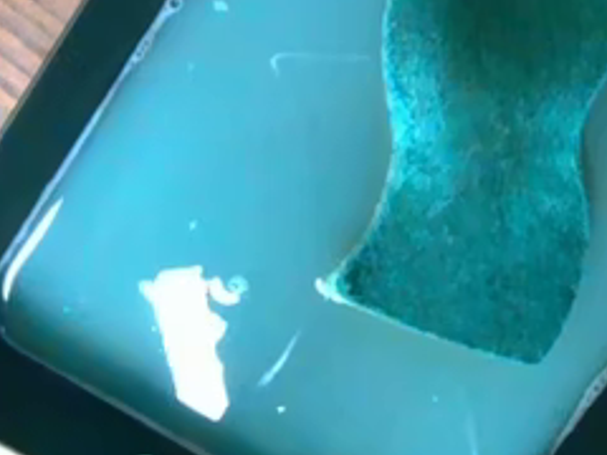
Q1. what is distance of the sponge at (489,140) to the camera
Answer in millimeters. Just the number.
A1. 208

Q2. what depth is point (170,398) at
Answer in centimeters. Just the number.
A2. 26.8

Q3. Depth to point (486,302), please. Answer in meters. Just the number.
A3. 0.214

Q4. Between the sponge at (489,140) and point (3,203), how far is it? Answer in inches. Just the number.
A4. 5.1

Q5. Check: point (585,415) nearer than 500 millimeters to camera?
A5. yes

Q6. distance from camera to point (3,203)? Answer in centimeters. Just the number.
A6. 23.8

